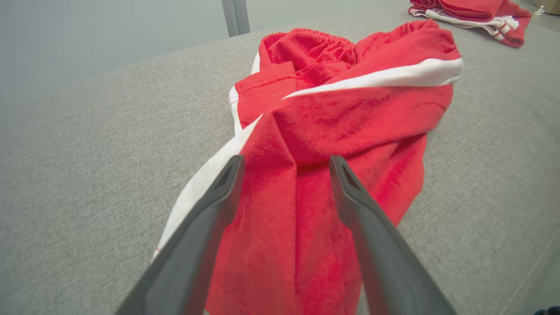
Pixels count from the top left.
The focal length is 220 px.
Q1. Of the surface at column 192, row 234 and the surface at column 365, row 125, which lies nearer to the camera?
a: the surface at column 192, row 234 b: the surface at column 365, row 125
A1. a

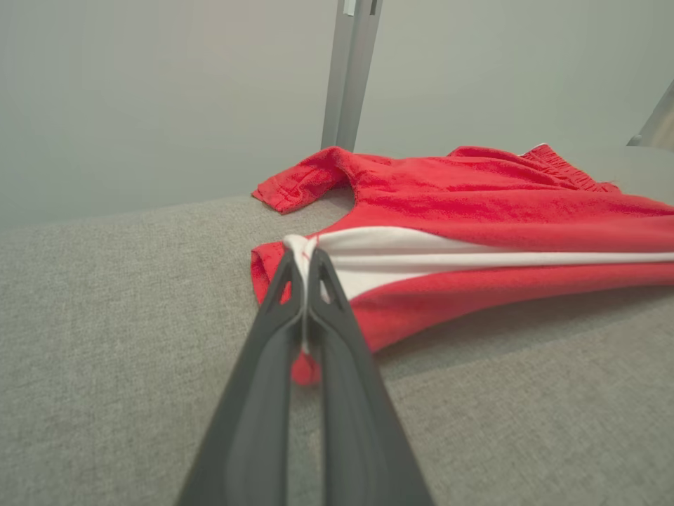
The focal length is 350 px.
Q2. Of the surface at column 286, row 192 and the surface at column 499, row 397, which lies nearer to the camera?
a: the surface at column 499, row 397 b: the surface at column 286, row 192
A2. a

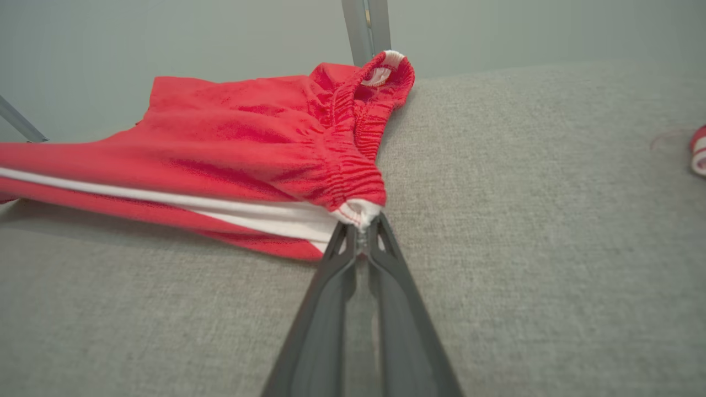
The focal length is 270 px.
Q3. Of the surface at column 194, row 322 and the surface at column 506, row 376, which lies nearer to the camera?
a: the surface at column 194, row 322 b: the surface at column 506, row 376
A3. b

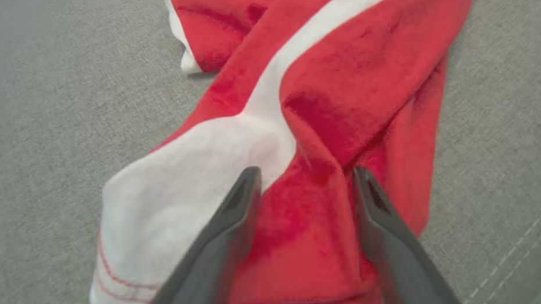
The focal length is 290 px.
Q4. Of the surface at column 163, row 128 and the shorts seen at column 367, row 64, which lies nearer to the camera?
a: the shorts seen at column 367, row 64 b: the surface at column 163, row 128
A4. a

